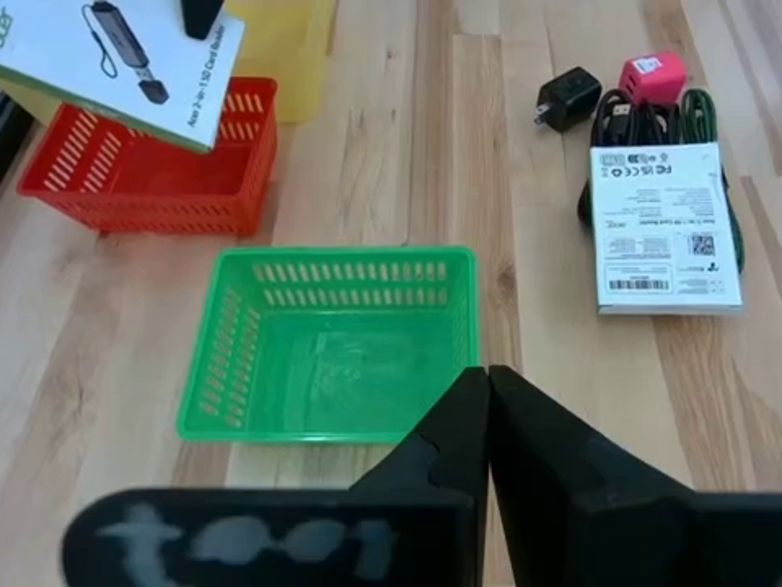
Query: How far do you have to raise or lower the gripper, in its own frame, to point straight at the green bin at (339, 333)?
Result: down 8.3 centimeters
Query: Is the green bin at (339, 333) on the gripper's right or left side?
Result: left
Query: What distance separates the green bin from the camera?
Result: 34.4 centimeters
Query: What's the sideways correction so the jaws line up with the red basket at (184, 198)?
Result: left 17.8 centimeters
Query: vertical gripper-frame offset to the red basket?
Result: up 0.1 centimeters
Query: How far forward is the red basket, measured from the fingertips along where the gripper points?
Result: 24.4 centimeters
